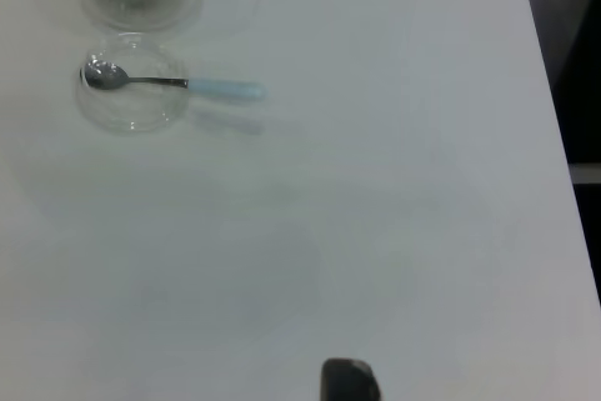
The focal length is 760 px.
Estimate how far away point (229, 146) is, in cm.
55.8
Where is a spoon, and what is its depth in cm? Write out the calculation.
Pixel: (99, 73)
Edges: (81, 71), (261, 99)
Apparent size = √((261 − 81)² + (99 − 71)²) = 182 px
Actual size ≈ 13.9 cm
Distance from the camera = focal length × actual size / apparent size = 760 × 13.9 / 182 = 58.0 cm
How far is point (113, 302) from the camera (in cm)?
49.1
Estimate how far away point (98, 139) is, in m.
0.556
